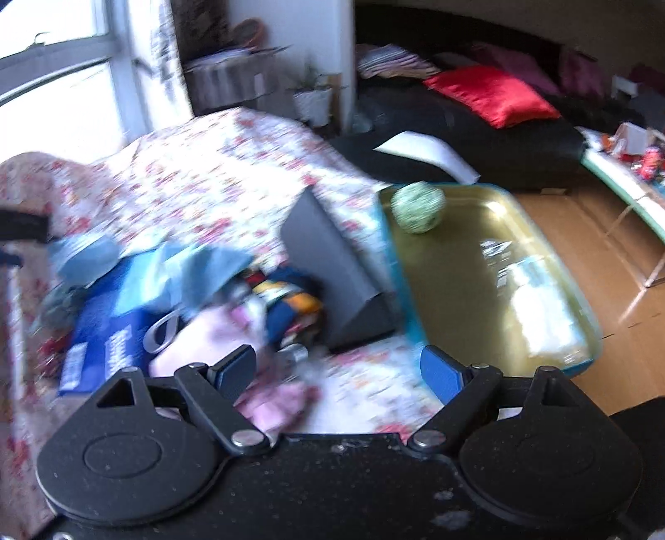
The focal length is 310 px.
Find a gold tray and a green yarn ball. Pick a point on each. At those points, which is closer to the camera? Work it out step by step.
Gold tray: pixel (478, 299), depth ≈ 29.9 cm
Green yarn ball: pixel (418, 207), depth ≈ 35.5 cm
Depths: 29.9 < 35.5
Closer to the camera: gold tray
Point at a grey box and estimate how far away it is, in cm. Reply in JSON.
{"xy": [333, 274], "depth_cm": 24.4}
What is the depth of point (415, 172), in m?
0.667
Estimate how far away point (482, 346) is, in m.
0.259
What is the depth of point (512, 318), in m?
0.278
